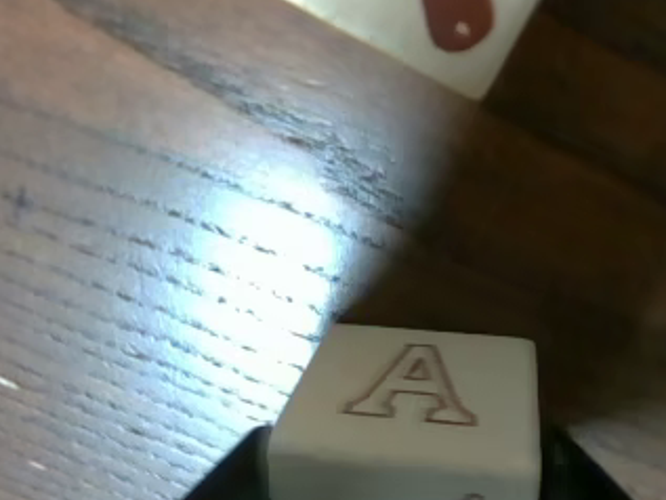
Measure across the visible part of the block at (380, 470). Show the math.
True span ≈ 3.0 cm
Endpoints: (269, 470), (538, 470)
Span in pixels = 538 − 269 = 269 px
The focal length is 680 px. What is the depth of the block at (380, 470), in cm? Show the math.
Distance from the camera = focal length × true span ÷ span in pixels = 680 × 3.0 ÷ 269 = 7.6 cm
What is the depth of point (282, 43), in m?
0.090
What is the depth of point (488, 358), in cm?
9.4
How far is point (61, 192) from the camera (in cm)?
10.4
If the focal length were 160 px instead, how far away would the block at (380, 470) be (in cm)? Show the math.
Distance from the camera = focal length × true span ÷ span in pixels = 160 × 3.0 ÷ 269 = 1.8 cm
